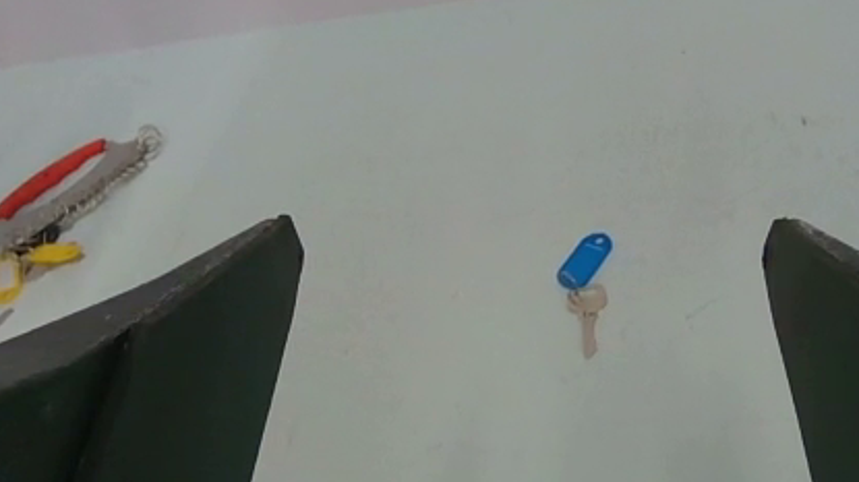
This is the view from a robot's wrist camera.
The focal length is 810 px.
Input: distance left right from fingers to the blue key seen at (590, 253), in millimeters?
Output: right 36 millimeters
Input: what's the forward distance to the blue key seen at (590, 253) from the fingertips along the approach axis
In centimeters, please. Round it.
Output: 20 centimeters
